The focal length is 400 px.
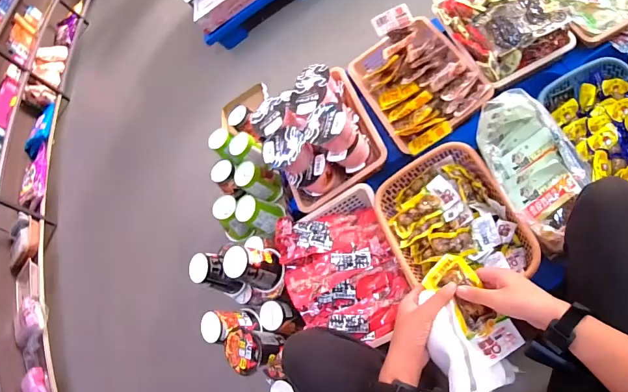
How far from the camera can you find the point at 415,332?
1.493ft

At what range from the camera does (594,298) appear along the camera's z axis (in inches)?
15.20

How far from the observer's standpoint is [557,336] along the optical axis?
1.236ft

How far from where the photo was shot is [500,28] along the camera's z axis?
2.568 feet

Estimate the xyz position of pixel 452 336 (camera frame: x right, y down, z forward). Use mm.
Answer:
(156, 169, 433)

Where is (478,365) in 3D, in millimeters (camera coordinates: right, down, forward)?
(184, 208, 419)

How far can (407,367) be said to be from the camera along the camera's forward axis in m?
0.444

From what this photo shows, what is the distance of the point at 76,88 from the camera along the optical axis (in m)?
2.773

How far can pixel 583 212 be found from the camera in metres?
0.432

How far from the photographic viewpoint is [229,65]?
1.646 m

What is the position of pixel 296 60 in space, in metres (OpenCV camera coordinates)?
(-0.079, -0.490, 1.412)

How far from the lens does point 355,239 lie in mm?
864
